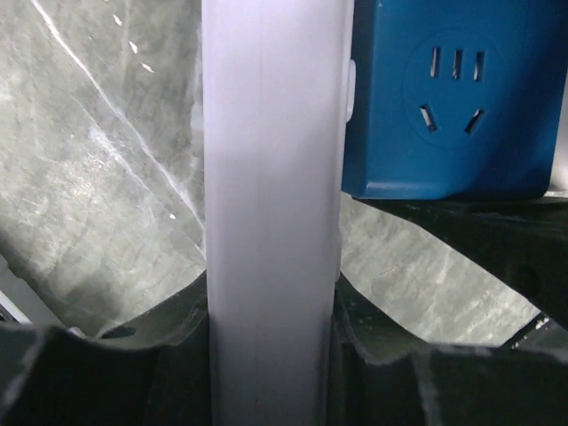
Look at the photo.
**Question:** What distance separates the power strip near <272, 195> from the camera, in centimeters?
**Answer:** 8.1 centimeters

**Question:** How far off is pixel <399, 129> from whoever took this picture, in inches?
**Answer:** 4.0 inches

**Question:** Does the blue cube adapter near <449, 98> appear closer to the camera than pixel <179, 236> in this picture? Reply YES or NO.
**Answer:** YES

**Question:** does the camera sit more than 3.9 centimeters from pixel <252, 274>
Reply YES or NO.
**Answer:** YES

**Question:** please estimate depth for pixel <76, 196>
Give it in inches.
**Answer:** 6.8 inches

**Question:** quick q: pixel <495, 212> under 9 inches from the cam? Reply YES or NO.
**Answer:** YES

